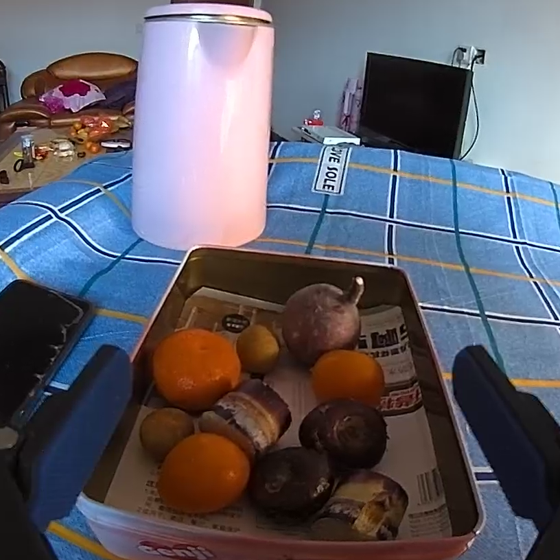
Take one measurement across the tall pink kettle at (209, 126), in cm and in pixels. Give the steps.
Real size ≈ 12.1 cm
Edge pixels: (134, 123), (269, 129)
Apparent size = √((269 - 134)² + (129 - 123)²) = 135 px
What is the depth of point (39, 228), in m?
0.31
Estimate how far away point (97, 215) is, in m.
0.38
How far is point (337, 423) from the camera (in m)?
0.17
